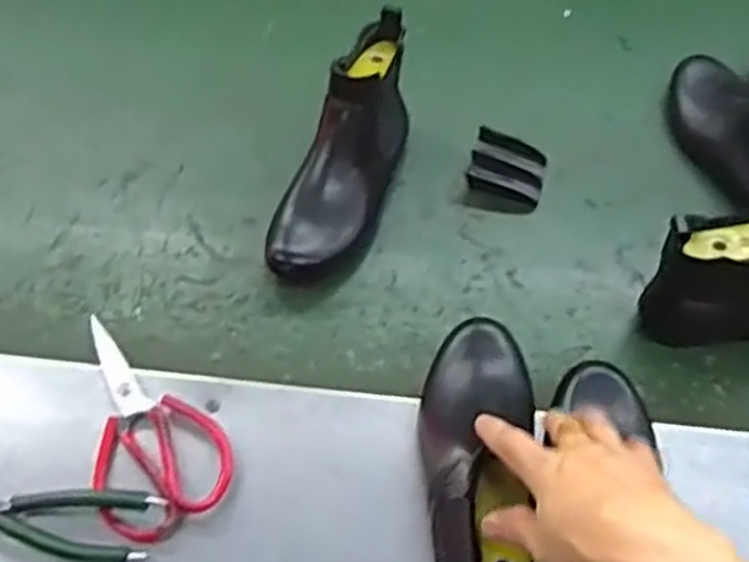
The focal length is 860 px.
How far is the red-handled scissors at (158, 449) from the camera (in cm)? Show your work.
Edge pixels: (110, 332), (111, 531)
Real size across the line of sight ≈ 15.9 cm
Size in the image = √((111 − 110)² + (531 − 332)²) = 199 px
Distance from the camera = focal length × real size / size in the image = 860 × 15.9 / 199 = 68.7 cm
